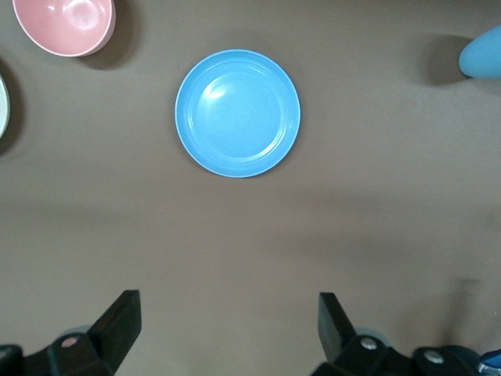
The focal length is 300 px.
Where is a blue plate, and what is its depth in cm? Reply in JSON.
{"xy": [239, 111], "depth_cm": 49.5}
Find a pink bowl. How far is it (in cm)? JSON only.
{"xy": [68, 27], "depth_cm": 46.5}
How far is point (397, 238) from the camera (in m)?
0.549
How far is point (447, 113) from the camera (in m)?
0.501
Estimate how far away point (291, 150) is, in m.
0.514
